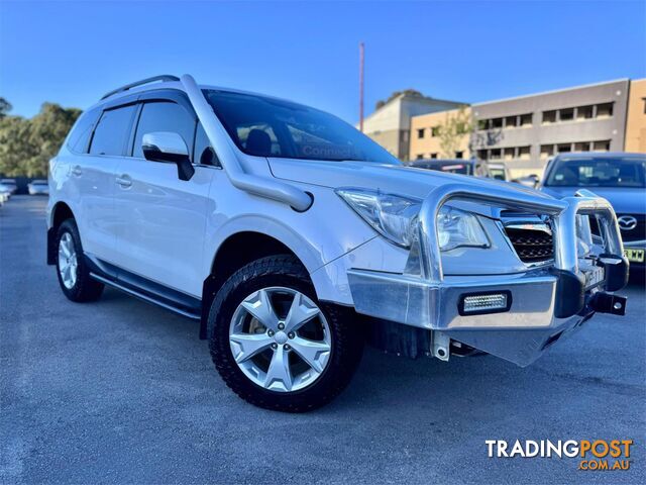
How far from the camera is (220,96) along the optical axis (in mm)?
3432

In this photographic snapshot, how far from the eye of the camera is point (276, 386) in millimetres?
2652

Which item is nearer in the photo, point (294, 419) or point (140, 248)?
point (294, 419)

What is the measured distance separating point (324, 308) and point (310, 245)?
0.32m

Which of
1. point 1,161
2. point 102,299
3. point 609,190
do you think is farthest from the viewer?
point 1,161

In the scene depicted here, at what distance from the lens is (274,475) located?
2.15 m

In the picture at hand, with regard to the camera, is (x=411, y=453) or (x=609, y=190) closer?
(x=411, y=453)

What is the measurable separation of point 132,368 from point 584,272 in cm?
271

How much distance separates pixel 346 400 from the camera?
2854mm

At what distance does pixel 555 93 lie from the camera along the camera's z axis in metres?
38.5

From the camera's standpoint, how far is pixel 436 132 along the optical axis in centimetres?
4684

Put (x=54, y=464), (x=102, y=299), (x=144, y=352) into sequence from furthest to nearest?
(x=102, y=299)
(x=144, y=352)
(x=54, y=464)

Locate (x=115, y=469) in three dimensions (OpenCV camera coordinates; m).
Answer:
(-0.89, 0.97, 2.17)

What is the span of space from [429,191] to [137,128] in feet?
8.34

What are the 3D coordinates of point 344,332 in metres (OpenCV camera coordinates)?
(0.10, 0.44, 2.45)

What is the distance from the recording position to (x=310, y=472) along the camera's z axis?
2.18 meters

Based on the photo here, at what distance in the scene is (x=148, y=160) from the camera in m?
3.37

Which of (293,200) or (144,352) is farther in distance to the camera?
(144,352)

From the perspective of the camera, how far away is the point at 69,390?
9.61 feet

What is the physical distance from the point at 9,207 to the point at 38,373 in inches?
1092

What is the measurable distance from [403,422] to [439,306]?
0.91m

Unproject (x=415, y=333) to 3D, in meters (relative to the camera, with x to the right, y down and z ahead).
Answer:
(0.41, 0.41, 2.28)

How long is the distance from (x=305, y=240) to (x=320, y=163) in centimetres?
58
